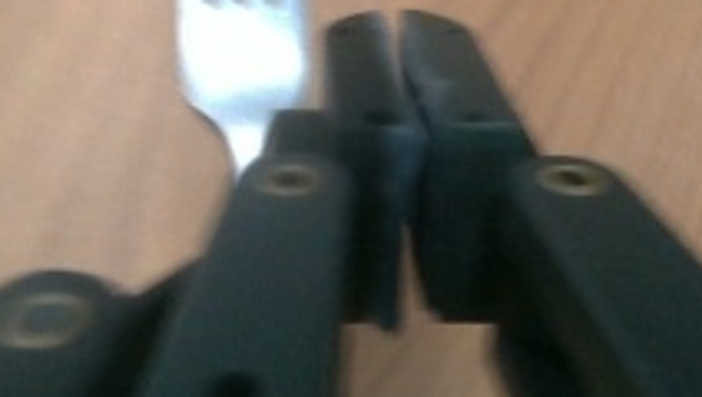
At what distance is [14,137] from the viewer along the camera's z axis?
12.7cm

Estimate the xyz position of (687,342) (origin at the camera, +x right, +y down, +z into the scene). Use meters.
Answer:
(0.027, 0.011, 0.059)

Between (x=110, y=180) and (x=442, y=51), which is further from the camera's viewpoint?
(x=110, y=180)

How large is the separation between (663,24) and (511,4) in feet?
0.11

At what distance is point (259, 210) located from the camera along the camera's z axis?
0.07 m

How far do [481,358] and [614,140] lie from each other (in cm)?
5.1

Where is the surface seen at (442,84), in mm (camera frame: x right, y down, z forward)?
(12, -15, 91)

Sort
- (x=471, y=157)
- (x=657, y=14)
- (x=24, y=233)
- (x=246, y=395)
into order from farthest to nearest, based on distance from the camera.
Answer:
(x=657, y=14), (x=24, y=233), (x=471, y=157), (x=246, y=395)

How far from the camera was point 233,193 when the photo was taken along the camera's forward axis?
3.05 inches

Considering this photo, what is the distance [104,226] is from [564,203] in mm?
85

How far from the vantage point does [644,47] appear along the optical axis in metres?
0.15

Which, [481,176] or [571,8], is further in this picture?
[571,8]

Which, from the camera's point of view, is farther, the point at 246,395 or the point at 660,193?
the point at 660,193

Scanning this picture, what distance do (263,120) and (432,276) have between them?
0.05m

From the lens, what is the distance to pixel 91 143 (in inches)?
5.09

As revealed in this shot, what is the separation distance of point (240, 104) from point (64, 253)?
41mm

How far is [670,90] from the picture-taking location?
14.8cm

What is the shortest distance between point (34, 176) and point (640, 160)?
11.6cm

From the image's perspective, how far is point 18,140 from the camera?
127 millimetres

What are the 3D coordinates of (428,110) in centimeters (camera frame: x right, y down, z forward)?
(1.0, -1.1, 8.7)

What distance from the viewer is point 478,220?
0.283 ft

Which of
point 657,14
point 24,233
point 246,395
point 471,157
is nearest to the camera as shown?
point 246,395

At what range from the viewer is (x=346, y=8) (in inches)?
5.45
